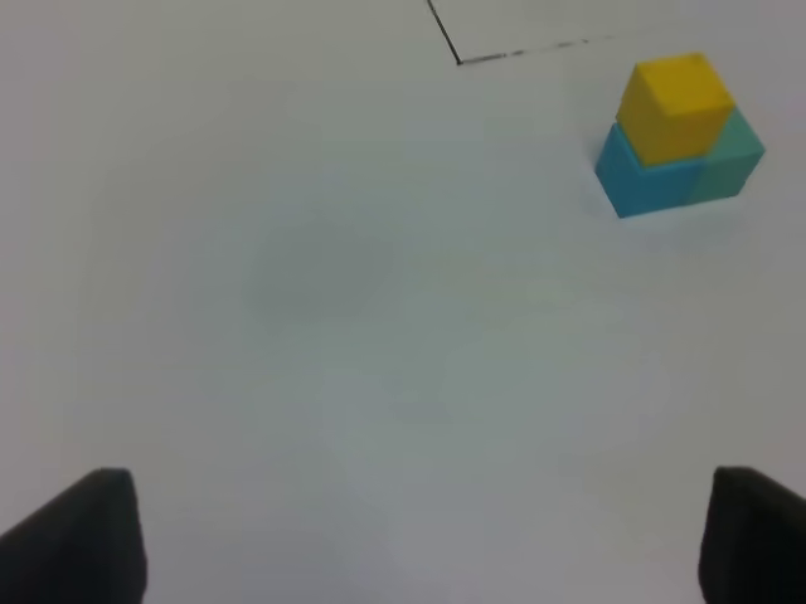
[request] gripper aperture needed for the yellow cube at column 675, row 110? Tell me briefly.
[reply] Looks like 0.060 metres.
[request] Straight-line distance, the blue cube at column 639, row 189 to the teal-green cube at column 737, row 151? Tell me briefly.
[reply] approx 0.059 metres
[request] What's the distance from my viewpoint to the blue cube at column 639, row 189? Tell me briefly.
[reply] Depth: 0.442 metres.
